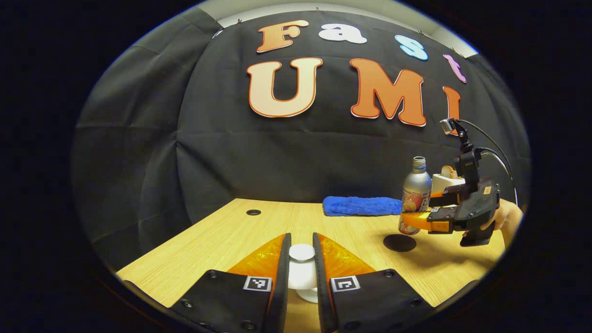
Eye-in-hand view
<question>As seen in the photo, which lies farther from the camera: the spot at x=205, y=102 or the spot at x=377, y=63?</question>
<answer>the spot at x=205, y=102</answer>
